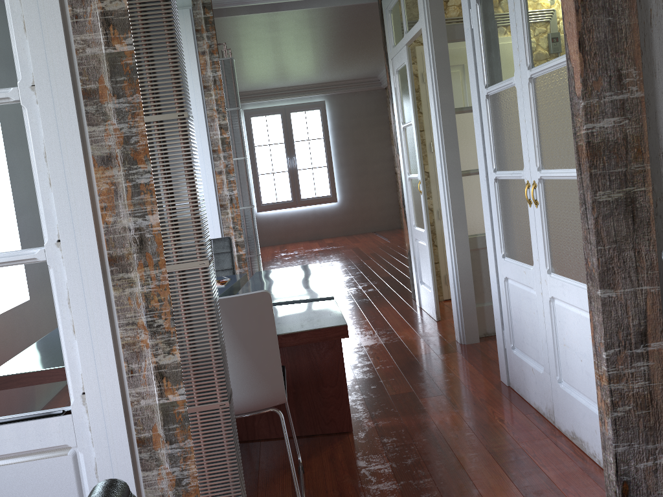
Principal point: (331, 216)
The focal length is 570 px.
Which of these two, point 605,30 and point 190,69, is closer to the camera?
point 605,30

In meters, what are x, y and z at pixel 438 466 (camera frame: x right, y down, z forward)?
(0.45, 1.06, 2.43)

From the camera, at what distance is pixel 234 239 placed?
4676 mm

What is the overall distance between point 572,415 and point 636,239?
118 centimetres

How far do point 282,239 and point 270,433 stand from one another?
27.8ft

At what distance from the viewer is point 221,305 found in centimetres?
192

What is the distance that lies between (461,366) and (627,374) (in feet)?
6.52

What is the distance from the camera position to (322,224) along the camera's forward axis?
11.3 m

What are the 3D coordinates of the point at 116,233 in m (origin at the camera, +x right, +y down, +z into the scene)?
(-0.58, 0.05, 1.54)

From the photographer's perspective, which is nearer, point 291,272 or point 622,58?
point 622,58

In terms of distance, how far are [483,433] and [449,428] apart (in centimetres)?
17

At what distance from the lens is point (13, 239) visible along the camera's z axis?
5.09 ft

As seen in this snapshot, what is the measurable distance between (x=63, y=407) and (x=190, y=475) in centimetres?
40

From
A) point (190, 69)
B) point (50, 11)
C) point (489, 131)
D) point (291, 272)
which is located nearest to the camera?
point (50, 11)

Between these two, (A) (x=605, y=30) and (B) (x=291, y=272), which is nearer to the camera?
(A) (x=605, y=30)

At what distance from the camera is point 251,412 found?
214cm

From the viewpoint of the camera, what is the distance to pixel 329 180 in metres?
11.2

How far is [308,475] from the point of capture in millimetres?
2484

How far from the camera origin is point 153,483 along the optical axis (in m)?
1.59

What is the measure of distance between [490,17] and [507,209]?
0.95 metres

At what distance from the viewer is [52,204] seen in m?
1.54

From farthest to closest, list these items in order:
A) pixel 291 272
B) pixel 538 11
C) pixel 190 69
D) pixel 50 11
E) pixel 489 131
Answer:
1. pixel 190 69
2. pixel 291 272
3. pixel 489 131
4. pixel 538 11
5. pixel 50 11

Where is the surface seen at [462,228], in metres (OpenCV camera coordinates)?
(0.89, 0.08, 3.88)
